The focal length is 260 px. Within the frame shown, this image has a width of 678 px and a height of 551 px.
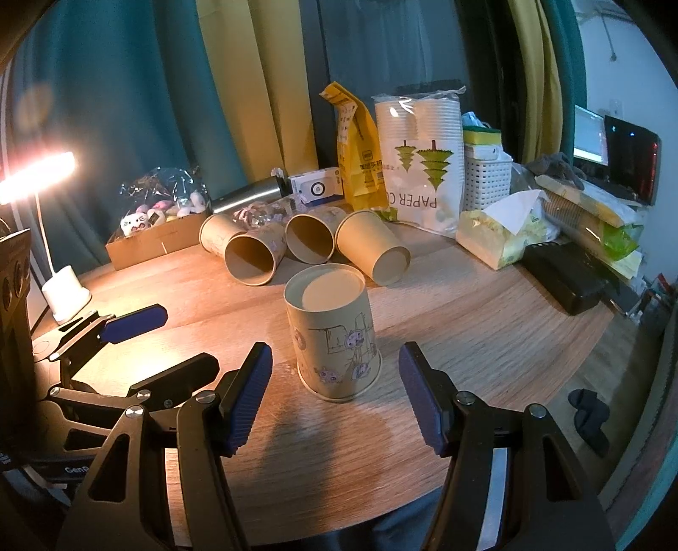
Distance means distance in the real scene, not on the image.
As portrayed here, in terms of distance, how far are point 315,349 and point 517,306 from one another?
0.727ft

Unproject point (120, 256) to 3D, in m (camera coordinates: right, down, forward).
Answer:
(-0.463, -0.044, 0.420)

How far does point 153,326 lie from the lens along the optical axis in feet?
0.53

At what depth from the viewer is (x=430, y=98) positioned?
0.970ft

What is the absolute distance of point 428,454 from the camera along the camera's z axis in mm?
136

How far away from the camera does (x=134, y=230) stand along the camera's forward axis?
408 millimetres

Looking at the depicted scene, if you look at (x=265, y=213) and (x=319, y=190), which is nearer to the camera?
(x=265, y=213)

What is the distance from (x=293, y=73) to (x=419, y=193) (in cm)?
36.5

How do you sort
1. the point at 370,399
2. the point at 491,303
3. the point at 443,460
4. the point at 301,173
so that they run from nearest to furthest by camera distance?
the point at 443,460 → the point at 370,399 → the point at 491,303 → the point at 301,173

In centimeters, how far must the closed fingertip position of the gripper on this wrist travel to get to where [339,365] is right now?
4.4

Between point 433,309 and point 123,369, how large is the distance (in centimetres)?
35.8

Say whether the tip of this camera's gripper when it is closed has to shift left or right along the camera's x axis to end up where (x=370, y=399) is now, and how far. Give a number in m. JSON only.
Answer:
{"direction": "right", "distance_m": 0.026}

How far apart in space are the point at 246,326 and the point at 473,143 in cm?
39.7

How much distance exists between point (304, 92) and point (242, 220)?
12.10 inches

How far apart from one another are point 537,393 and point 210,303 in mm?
367

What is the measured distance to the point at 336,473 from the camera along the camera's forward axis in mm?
135

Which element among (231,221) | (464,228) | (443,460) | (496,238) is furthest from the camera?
(231,221)

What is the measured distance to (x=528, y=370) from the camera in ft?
0.55

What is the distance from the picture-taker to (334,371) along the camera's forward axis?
16.9 cm

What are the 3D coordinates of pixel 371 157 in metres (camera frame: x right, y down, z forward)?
(0.067, -0.221, 0.446)

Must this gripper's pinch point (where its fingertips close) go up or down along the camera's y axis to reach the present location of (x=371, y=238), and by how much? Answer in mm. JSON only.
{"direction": "up", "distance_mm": 80}

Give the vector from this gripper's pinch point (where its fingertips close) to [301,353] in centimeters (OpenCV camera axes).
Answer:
(-2.5, 1.6, 4.4)

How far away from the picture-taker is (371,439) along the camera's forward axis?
0.15 metres

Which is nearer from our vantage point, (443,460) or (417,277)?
(443,460)

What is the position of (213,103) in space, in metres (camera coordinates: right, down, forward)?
(-0.237, -0.339, 0.385)

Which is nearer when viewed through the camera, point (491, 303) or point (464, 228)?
point (491, 303)

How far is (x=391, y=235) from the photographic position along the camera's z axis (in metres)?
0.29
